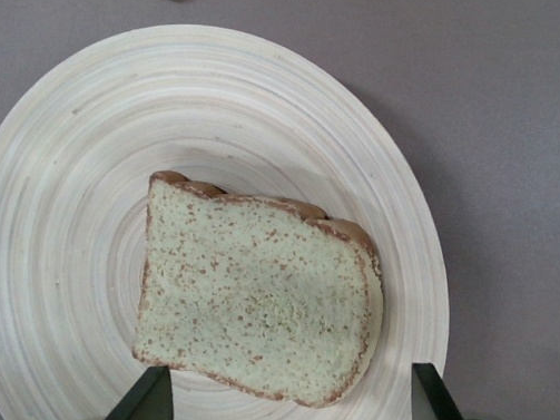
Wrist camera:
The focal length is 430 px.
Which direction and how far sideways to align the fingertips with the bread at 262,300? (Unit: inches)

Roughly 0.8 inches to the left for the bread at 262,300.

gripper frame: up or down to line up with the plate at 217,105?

For pointing at the plate at 217,105, the required vertical shift in gripper coordinates is up.

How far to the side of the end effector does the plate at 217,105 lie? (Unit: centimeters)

Roughly 4.4 centimeters to the left for the plate at 217,105.

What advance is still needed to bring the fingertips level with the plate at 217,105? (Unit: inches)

It's 3.4 inches.

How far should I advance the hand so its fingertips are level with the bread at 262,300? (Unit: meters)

Approx. 0.072 meters.

